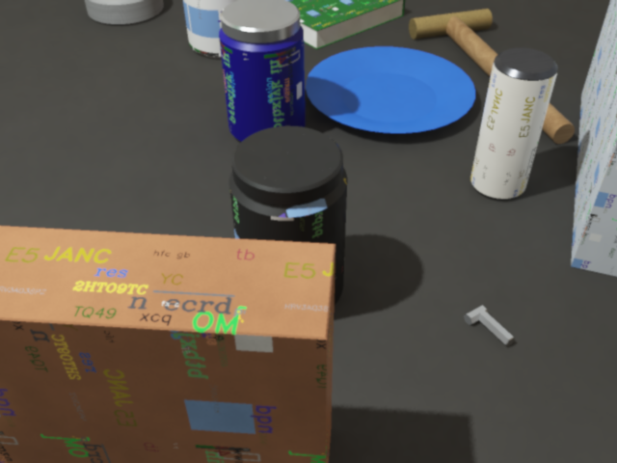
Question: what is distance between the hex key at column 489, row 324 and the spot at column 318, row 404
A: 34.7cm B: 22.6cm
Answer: B: 22.6cm

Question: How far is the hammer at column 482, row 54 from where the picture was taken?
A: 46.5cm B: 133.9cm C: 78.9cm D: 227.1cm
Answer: C: 78.9cm

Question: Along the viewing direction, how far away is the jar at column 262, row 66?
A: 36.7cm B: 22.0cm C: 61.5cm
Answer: C: 61.5cm

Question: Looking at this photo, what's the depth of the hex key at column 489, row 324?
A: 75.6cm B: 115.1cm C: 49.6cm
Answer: C: 49.6cm

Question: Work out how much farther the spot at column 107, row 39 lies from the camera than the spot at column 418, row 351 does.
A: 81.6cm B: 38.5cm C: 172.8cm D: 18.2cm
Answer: B: 38.5cm

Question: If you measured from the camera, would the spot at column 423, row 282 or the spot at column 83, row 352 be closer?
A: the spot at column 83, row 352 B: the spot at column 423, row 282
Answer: A: the spot at column 83, row 352

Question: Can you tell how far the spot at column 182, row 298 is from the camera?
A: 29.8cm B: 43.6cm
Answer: A: 29.8cm

